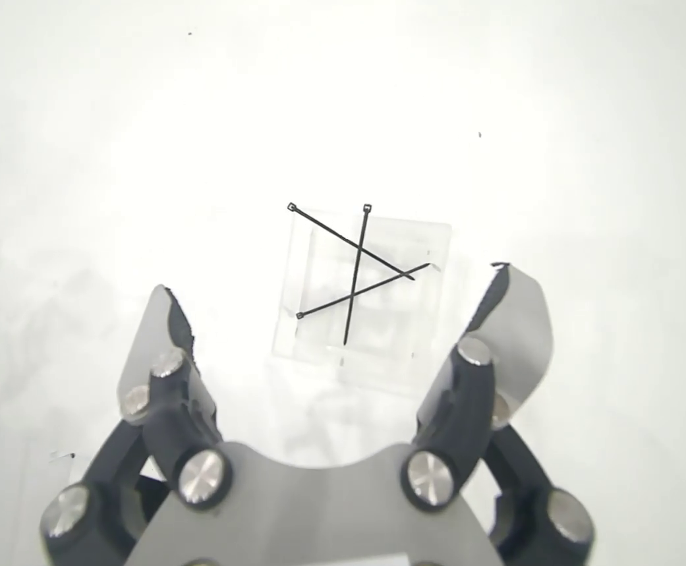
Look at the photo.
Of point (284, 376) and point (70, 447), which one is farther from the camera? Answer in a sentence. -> Point (70, 447) is the farther one.
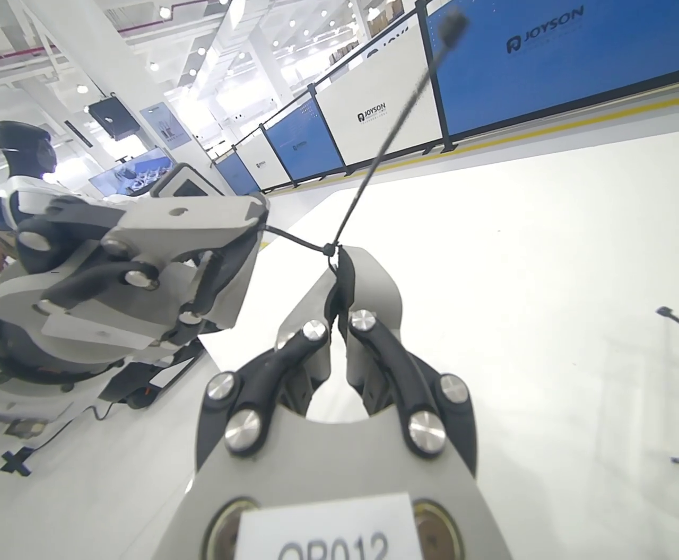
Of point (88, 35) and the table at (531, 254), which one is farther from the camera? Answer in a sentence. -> Point (88, 35) is the farther one.
